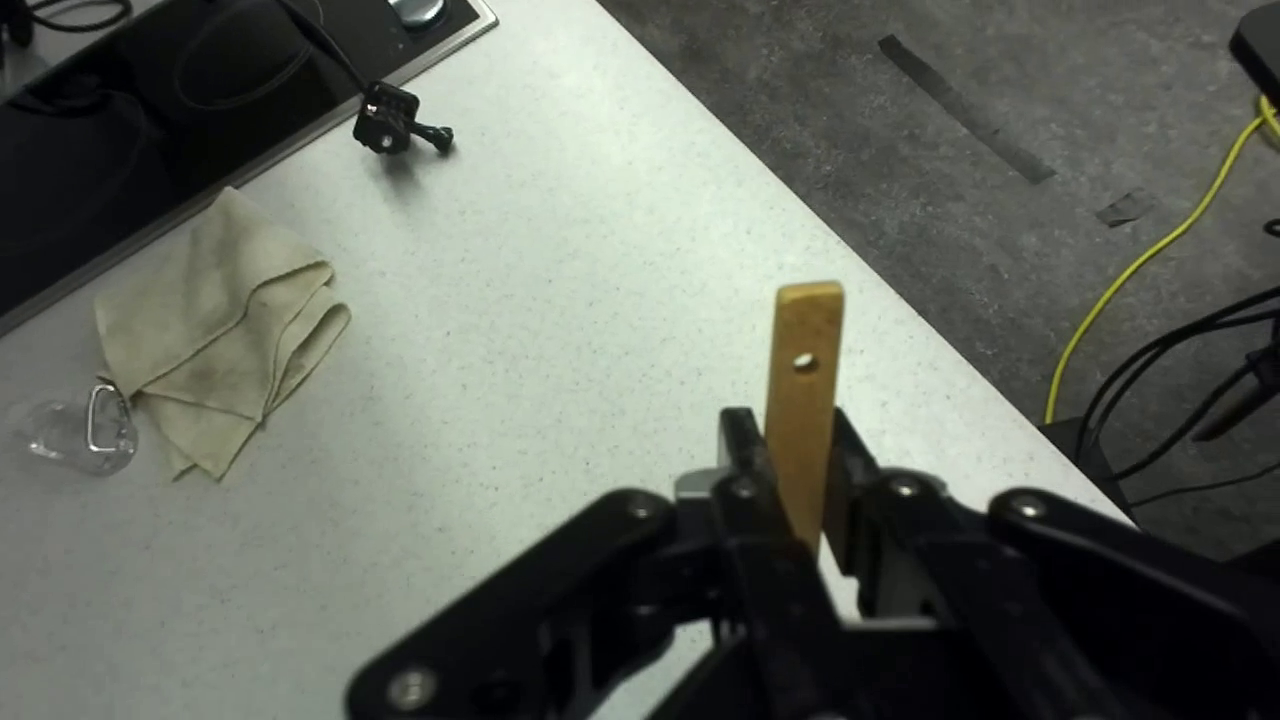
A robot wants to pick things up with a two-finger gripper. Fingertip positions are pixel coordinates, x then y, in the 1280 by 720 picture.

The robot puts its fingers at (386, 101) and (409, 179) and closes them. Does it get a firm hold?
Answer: Yes

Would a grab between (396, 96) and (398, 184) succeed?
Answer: Yes

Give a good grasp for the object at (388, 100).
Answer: [[368, 183], [428, 95]]

